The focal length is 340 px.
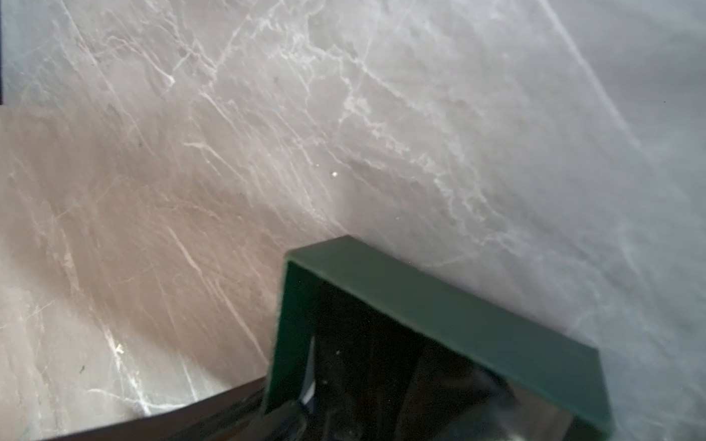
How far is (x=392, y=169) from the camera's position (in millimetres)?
115

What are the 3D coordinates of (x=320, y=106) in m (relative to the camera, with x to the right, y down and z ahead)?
(-0.011, -0.039, 0.128)

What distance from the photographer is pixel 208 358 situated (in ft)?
0.563

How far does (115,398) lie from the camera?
220 mm

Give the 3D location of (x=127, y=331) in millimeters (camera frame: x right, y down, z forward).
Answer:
(-132, 62, 207)

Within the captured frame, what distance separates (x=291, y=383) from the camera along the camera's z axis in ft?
0.375

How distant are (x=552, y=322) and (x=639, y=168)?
0.144 ft

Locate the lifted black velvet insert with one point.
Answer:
(399, 409)

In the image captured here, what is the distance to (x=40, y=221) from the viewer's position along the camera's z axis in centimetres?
25.1

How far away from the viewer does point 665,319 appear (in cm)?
8.0

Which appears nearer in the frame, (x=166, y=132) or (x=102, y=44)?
(x=166, y=132)

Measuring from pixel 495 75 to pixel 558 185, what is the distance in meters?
0.034

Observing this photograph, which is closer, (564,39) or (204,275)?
(564,39)

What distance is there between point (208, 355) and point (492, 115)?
16.3cm

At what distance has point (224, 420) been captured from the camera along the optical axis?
0.342 feet

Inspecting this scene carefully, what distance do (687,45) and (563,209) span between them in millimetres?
43

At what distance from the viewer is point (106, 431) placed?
9.3 cm

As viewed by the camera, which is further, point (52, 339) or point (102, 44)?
point (52, 339)
